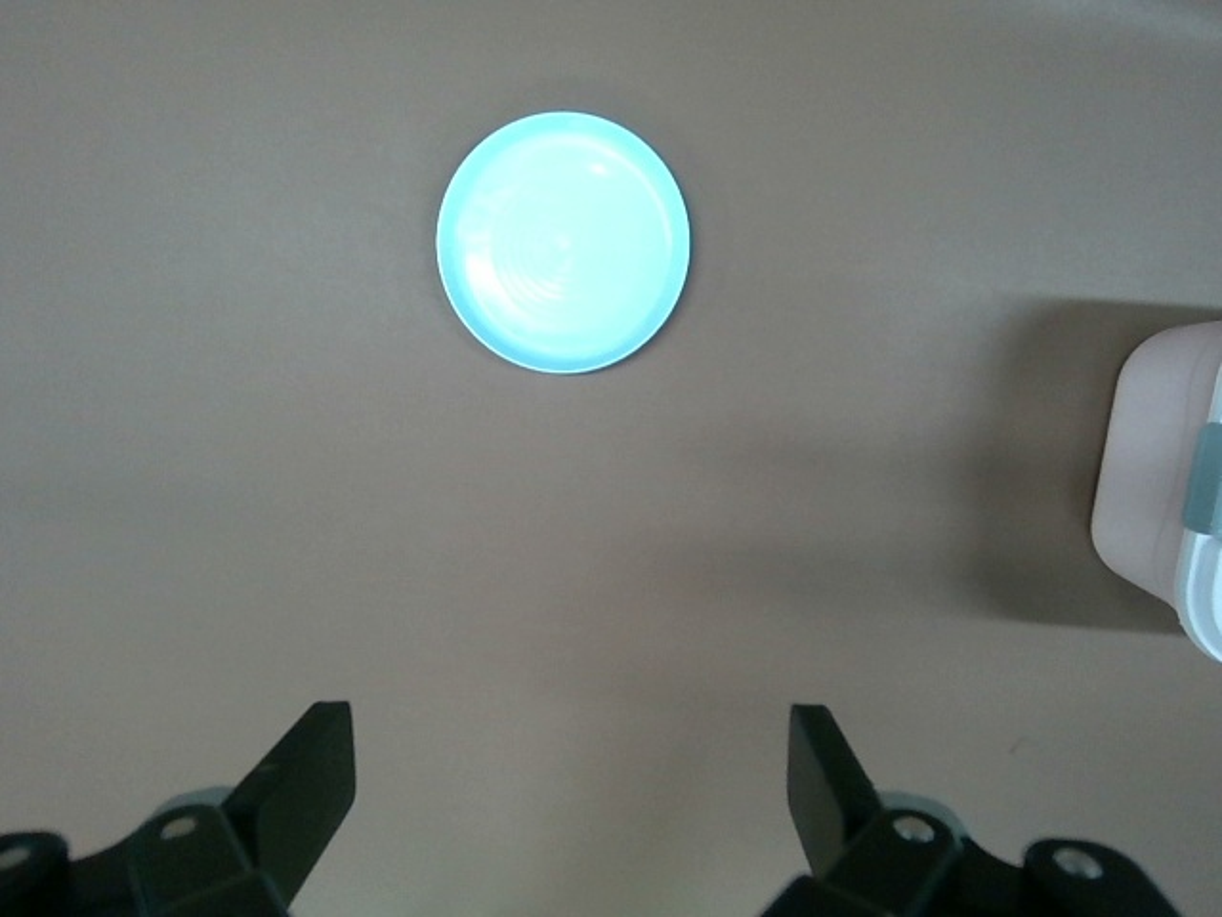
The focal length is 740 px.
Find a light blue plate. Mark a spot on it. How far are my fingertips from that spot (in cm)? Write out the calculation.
Where the fingertips would meet: pixel (570, 746), depth ≈ 16.4 cm
Light blue plate: pixel (562, 224), depth ≈ 54.9 cm
Ahead = object depth - fingertip depth = 54.9 - 16.4 = 38.5 cm
Right of the fingertips ≈ -3.0 cm
Down from the fingertips ≈ -24.2 cm
Distance = √(ahead² + right² + down²) = √(38.5² + (-3.0)² + (-24.2)²) = 45.6 cm
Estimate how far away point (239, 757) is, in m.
0.625
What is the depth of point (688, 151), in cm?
54.3
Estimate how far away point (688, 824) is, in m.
0.628
